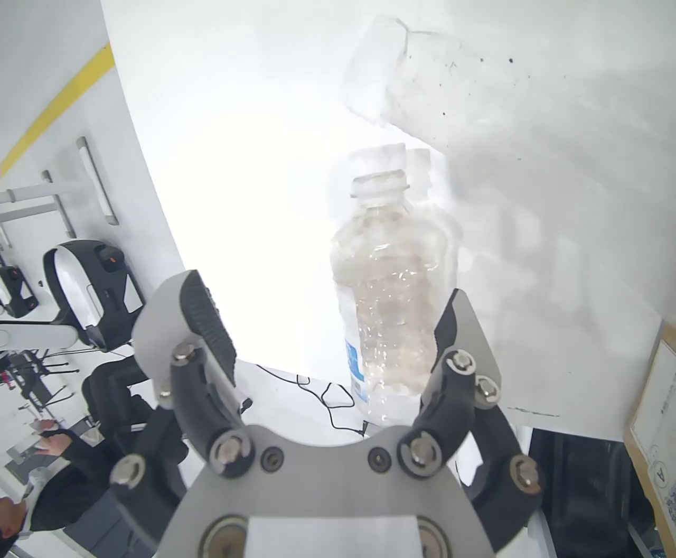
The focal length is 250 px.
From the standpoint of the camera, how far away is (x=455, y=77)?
12.6 cm

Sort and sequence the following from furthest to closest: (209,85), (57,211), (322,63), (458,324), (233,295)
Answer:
(57,211) → (233,295) → (209,85) → (322,63) → (458,324)

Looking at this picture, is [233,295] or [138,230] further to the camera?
[138,230]

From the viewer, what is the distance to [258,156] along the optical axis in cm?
19.4

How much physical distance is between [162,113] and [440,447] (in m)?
0.301

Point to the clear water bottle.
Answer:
[392, 286]

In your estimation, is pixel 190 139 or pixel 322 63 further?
pixel 190 139

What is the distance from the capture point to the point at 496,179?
0.140 meters

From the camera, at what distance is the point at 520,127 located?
4.90 inches

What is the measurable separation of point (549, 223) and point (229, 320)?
306mm

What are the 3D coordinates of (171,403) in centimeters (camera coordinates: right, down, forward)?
(-4.8, 3.7, 7.5)

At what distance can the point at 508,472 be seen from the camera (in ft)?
0.207

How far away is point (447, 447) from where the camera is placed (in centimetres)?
6.2

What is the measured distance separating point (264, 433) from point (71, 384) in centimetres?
497.5

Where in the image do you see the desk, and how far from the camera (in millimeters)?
(238, 132), 192 millimeters

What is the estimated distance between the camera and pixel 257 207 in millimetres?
215

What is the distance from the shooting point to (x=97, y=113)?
1.052m

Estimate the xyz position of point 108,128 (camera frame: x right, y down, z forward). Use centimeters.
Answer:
(-100.0, -69.3, 106.4)

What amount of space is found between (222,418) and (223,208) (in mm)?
208
